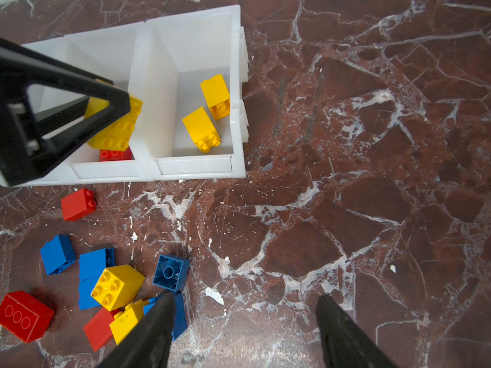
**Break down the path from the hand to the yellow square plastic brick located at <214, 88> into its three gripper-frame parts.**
Left 1.3 inches / up 2.7 inches / forward 9.3 inches.

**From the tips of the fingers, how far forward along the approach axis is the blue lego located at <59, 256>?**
6.0 inches.

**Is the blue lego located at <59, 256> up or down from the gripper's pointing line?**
Down.

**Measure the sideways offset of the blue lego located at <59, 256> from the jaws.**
Left 9.7 inches.

